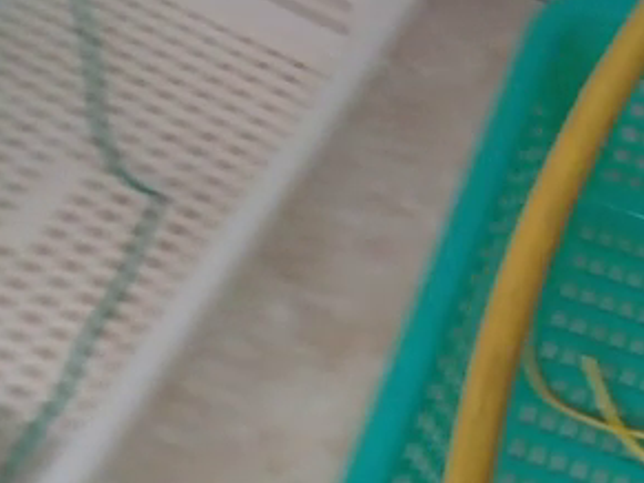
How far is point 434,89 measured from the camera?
436mm

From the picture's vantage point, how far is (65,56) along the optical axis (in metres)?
0.452

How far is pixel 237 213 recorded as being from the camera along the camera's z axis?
296 mm

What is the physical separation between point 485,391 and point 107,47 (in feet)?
1.382

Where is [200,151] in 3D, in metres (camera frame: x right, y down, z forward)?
(-0.056, -0.042, 0.423)

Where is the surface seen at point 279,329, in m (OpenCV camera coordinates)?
(-0.018, 0.039, 0.390)

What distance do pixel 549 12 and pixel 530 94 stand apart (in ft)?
0.128

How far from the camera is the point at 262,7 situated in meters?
0.447

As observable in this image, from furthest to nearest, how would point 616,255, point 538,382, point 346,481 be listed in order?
point 616,255
point 538,382
point 346,481

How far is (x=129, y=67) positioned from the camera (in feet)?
1.464

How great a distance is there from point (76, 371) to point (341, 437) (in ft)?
0.381

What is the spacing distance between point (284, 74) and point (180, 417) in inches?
6.83

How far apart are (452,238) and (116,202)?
0.617 feet

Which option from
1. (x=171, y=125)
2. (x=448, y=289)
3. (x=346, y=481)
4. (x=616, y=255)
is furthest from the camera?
(x=171, y=125)

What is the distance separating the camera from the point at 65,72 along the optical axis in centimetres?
44.9

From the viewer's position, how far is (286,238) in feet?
1.341

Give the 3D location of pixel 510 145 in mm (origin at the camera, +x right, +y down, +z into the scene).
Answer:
(66, -34, 300)

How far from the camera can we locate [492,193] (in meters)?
0.293

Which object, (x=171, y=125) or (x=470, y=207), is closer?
(x=470, y=207)

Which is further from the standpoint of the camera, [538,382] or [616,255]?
[616,255]

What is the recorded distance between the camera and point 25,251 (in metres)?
0.409
